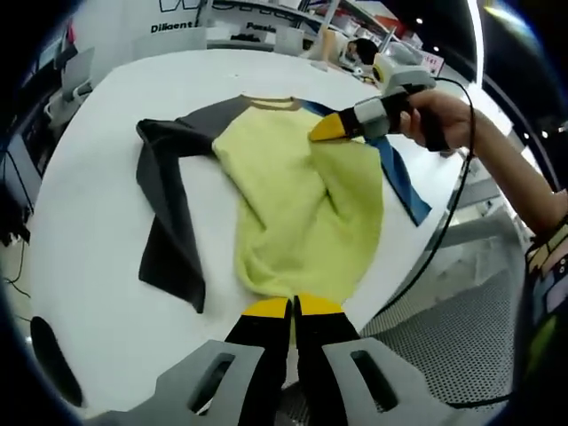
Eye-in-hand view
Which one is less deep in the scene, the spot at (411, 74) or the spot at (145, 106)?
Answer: spot at (411, 74)
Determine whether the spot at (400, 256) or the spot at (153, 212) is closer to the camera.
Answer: spot at (153, 212)
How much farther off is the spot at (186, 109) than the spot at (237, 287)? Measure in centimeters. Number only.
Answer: 11.7
